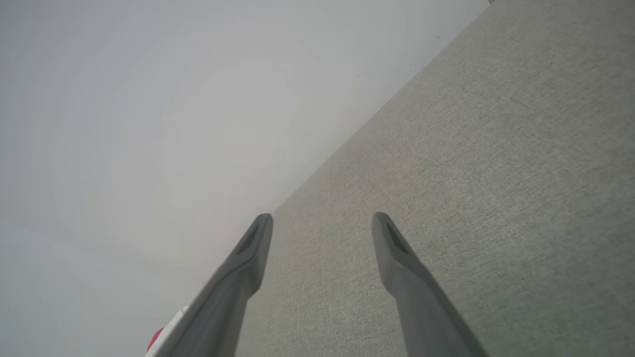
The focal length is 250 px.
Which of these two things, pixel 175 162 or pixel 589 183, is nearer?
pixel 589 183

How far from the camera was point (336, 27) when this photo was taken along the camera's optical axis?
0.48 meters

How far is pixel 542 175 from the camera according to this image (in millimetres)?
150

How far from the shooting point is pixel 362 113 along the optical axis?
0.57m

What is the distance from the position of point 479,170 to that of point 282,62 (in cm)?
44.8

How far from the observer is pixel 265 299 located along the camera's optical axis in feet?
1.07

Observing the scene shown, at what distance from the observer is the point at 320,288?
251mm

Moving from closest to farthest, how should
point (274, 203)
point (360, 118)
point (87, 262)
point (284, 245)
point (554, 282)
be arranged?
point (554, 282) → point (284, 245) → point (360, 118) → point (274, 203) → point (87, 262)

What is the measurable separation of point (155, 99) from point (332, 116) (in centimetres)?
40.5

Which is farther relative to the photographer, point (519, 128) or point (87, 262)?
point (87, 262)

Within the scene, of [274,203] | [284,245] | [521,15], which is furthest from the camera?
[274,203]

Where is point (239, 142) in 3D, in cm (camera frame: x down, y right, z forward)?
(-8.8, -19.1, 61.1)

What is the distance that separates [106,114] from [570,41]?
2.601ft

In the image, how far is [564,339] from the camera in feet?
0.36

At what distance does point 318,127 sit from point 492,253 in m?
0.48

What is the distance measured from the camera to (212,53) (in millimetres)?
499

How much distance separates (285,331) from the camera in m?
0.26

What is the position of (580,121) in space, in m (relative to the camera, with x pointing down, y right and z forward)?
(-0.035, 0.165, 0.147)

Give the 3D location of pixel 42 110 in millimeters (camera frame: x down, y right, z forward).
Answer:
(-161, -656, 555)

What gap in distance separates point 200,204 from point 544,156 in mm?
749

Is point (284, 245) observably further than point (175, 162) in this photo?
No

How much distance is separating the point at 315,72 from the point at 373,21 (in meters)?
0.15

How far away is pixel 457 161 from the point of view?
20.3 cm
